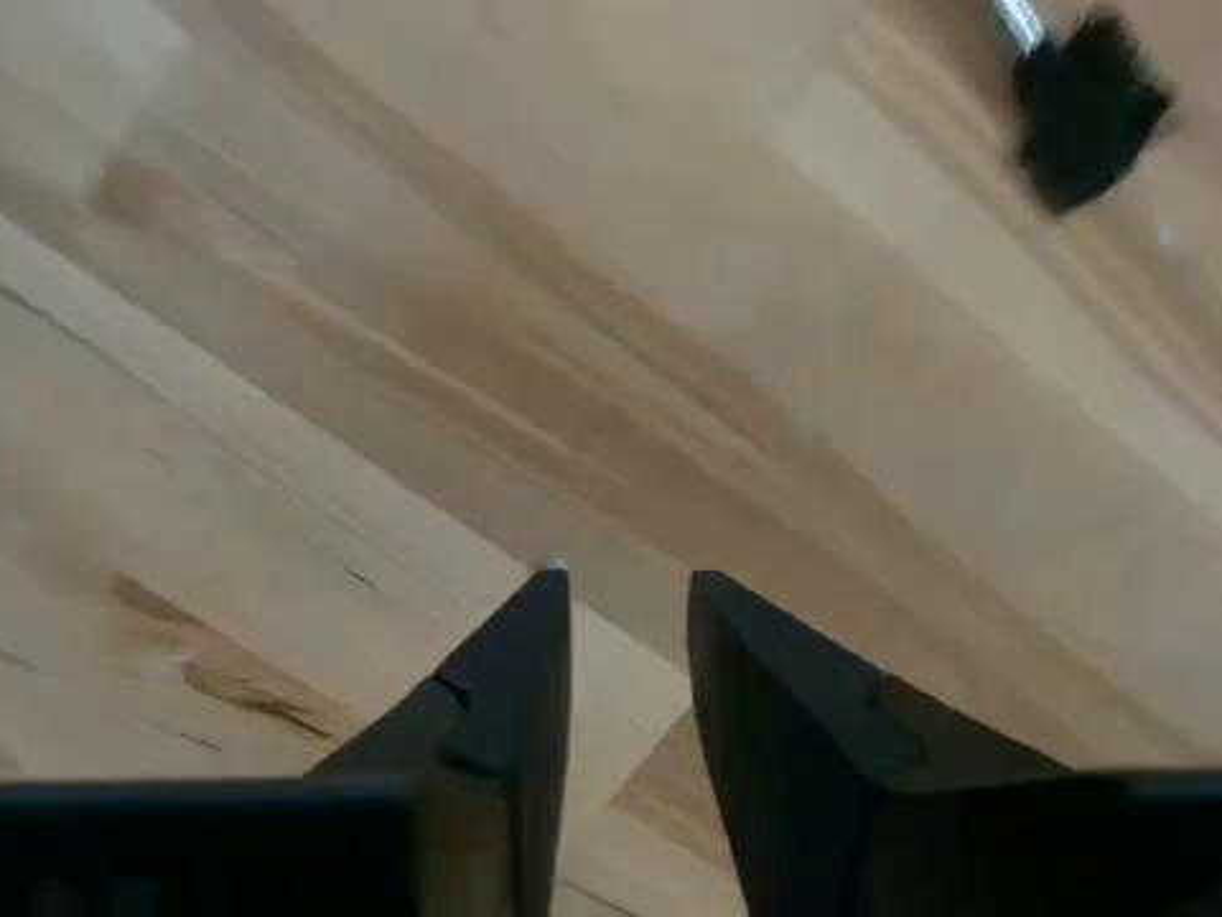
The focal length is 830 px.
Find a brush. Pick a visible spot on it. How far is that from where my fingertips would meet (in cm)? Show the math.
Where the fingertips would meet: at (643, 600), depth ≈ 10.9 cm
Brush: at (1093, 100), depth ≈ 14.7 cm
Ahead = object depth - fingertip depth = 14.7 - 10.9 = 3.8 cm
Right of the fingertips ≈ 8.5 cm
Down from the fingertips ≈ -8.3 cm
Distance = √(ahead² + right² + down²) = √(3.8² + 8.5² + (-8.3)²) = 12.5 cm
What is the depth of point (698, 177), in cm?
14.7
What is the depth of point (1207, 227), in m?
0.156
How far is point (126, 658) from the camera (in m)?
0.157
